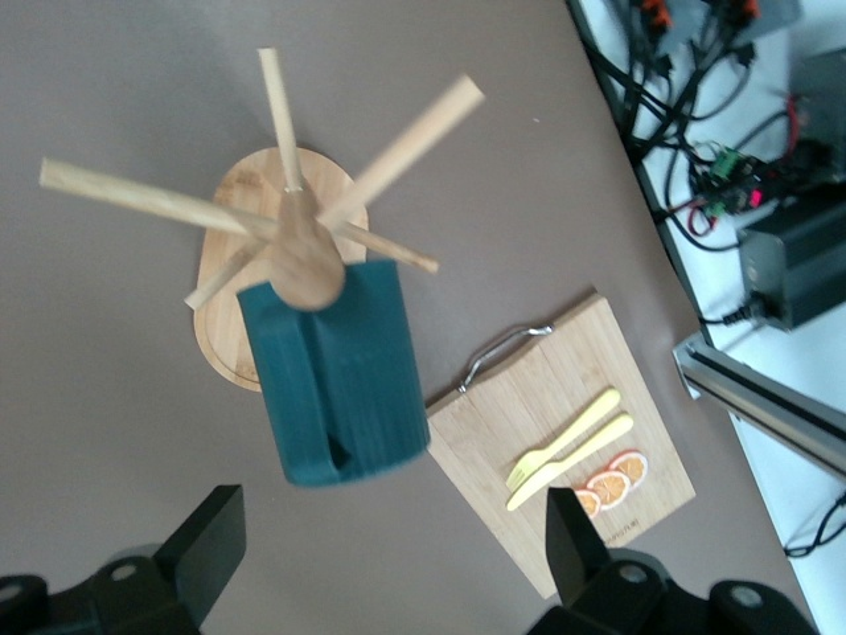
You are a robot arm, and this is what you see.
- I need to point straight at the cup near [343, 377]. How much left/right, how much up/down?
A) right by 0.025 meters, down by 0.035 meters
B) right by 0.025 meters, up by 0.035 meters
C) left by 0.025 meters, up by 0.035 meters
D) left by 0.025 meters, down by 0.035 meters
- C)
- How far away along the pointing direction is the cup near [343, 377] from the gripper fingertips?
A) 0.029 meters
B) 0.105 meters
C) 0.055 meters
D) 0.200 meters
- C)
